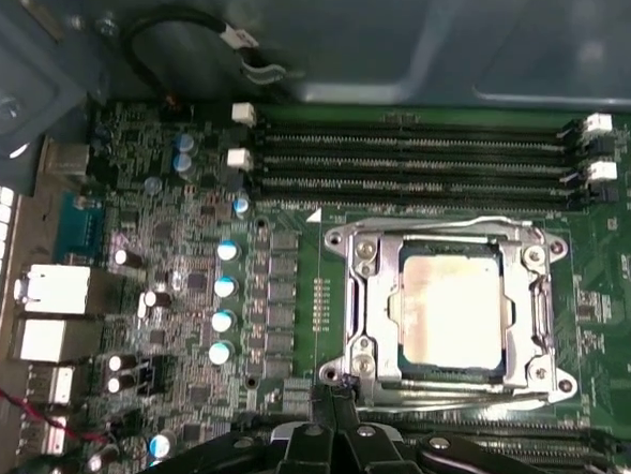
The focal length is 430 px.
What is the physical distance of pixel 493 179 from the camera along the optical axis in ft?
0.617

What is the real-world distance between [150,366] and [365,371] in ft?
0.280

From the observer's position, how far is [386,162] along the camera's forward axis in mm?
191

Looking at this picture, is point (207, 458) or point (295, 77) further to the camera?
point (295, 77)

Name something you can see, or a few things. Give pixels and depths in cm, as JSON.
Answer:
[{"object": "socket", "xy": [366, 295], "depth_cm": 17.6}, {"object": "cpu", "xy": [450, 306], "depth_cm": 17.2}]

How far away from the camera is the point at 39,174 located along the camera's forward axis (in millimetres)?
161

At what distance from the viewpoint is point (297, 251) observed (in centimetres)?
18.4

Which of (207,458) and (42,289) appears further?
(42,289)

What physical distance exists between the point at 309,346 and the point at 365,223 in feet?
0.189

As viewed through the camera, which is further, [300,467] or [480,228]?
[480,228]

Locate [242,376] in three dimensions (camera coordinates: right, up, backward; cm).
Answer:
(-3.0, -5.8, -17.5)

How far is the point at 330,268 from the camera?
0.601 feet

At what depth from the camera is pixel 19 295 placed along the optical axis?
0.151 metres

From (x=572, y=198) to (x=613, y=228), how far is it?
2.6 cm

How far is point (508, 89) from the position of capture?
0.183 meters

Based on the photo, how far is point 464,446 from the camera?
0.352 feet

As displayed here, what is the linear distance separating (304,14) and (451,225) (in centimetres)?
10.2

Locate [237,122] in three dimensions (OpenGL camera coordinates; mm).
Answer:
(-36, 52, -193)
